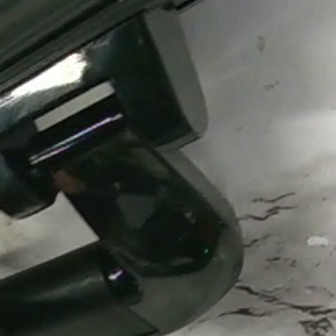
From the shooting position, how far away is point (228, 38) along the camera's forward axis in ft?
0.474

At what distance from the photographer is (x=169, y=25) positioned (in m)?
0.104

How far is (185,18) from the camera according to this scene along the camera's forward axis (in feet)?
0.477

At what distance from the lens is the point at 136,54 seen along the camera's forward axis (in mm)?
96

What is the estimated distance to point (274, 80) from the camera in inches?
5.68

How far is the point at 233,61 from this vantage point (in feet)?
0.477

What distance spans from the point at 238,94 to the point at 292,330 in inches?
1.95

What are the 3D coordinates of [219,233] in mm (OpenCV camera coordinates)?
(8, 11, 127)

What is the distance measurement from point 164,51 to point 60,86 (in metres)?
0.014

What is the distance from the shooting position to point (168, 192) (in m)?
0.114

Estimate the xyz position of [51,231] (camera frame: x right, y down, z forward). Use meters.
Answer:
(-0.027, 0.015, 0.163)

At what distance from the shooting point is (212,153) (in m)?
0.150

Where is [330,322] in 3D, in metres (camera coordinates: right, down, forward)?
(0.031, 0.031, 0.152)

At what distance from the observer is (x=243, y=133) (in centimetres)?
14.8

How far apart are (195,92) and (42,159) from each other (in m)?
0.024
